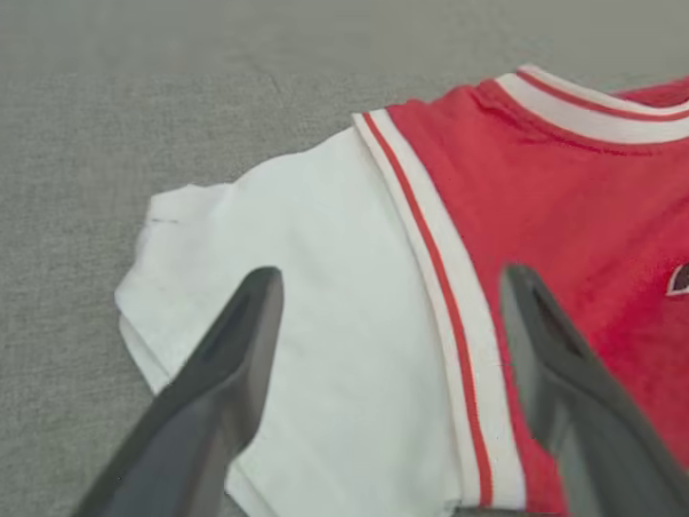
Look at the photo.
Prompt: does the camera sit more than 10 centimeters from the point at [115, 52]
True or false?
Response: True.

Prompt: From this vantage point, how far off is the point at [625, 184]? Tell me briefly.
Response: Estimated at 22.4 centimeters.

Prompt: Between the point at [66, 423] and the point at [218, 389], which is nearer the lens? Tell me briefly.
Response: I'd say the point at [218, 389].

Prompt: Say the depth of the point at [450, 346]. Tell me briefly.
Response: 18.1 centimeters or so.

